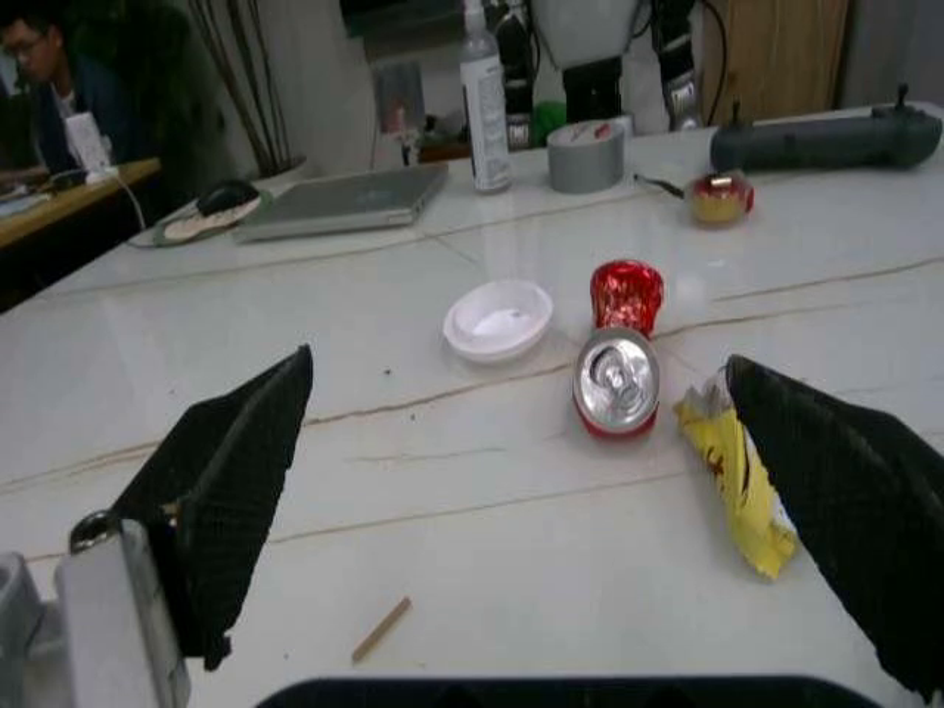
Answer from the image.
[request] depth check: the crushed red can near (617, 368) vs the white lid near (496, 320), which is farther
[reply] white lid
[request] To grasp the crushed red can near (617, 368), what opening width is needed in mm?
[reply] 43
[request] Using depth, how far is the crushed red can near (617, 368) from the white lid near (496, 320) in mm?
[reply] 149
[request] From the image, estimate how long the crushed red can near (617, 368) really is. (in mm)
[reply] 117
